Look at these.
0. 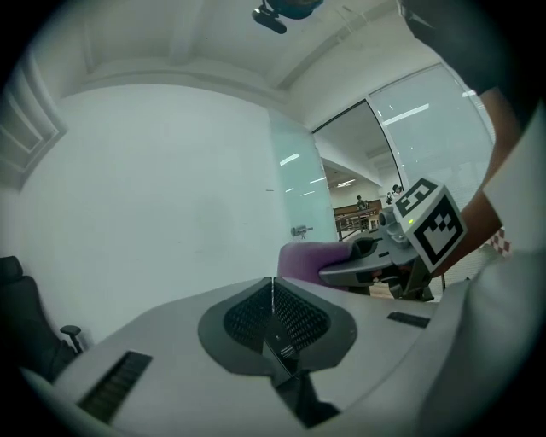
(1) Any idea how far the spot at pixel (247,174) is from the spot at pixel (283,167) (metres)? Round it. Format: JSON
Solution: {"value_m": 0.4}
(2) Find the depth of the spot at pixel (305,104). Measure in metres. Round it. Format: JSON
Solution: {"value_m": 1.7}
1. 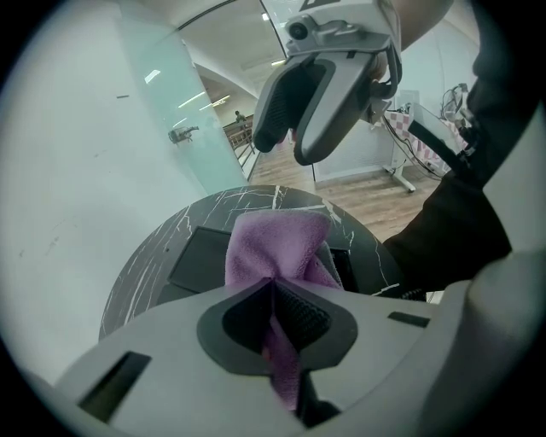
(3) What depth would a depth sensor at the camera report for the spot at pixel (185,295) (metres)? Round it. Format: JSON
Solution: {"value_m": 0.1}
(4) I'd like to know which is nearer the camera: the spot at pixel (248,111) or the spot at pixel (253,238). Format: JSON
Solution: {"value": "spot at pixel (253,238)"}
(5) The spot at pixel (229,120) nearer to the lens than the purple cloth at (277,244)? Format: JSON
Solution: {"value": false}
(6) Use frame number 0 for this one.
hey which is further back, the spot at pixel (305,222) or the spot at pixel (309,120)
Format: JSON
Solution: {"value": "spot at pixel (309,120)"}
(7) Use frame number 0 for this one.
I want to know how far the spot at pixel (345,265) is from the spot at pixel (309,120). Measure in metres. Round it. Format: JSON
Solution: {"value_m": 2.2}
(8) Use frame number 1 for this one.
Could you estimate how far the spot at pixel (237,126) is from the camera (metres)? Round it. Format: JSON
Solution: {"value_m": 3.3}
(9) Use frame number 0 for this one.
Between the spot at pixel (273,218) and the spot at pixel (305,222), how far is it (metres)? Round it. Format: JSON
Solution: {"value_m": 0.3}
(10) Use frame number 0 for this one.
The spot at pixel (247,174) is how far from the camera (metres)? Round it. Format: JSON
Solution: {"value_m": 1.0}
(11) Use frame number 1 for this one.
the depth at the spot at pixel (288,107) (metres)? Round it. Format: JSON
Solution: {"value_m": 0.1}
